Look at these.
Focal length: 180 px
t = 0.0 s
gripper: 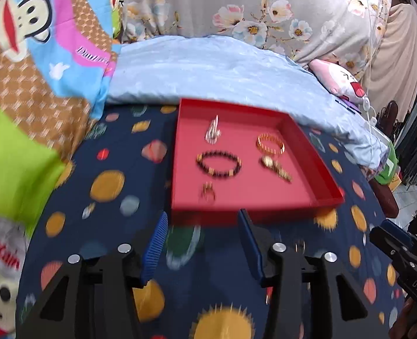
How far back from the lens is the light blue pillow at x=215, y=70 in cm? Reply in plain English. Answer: Around 52.6 centimeters.
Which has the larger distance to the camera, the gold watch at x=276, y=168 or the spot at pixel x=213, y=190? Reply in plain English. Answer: I think the gold watch at x=276, y=168.
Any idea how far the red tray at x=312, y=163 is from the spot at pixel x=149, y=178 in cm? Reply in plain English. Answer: Straight line: 27.4 centimeters.
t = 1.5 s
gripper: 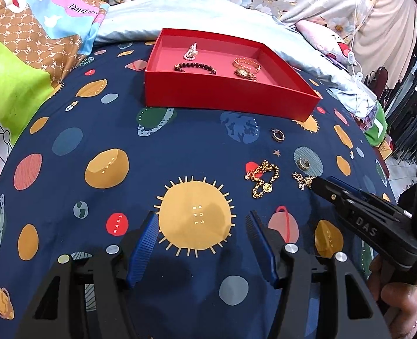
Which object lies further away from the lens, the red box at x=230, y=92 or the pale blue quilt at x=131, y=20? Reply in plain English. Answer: The pale blue quilt is further.
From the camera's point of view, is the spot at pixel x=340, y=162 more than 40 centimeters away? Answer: No
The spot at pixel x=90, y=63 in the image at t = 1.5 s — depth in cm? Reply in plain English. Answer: The camera is 25.7 centimeters from the spot at pixel x=90, y=63 in the image at t = 1.5 s.
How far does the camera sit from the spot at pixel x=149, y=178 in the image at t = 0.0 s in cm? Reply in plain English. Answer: That's 24.4 centimeters.
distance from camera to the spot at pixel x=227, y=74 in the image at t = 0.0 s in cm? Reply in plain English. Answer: Roughly 51.7 centimeters.
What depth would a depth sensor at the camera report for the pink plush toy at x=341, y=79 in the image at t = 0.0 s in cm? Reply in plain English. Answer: Looks like 75.4 centimeters.
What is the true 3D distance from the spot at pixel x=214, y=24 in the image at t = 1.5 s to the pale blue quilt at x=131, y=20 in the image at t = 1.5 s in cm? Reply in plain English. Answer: Approximately 24.6 centimeters.
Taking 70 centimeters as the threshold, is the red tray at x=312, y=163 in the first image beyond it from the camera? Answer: No
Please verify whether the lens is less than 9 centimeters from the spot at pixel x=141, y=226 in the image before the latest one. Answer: No
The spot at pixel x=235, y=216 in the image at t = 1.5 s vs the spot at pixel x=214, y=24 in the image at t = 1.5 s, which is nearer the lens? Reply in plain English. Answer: It looks like the spot at pixel x=235, y=216 in the image at t = 1.5 s is nearer.
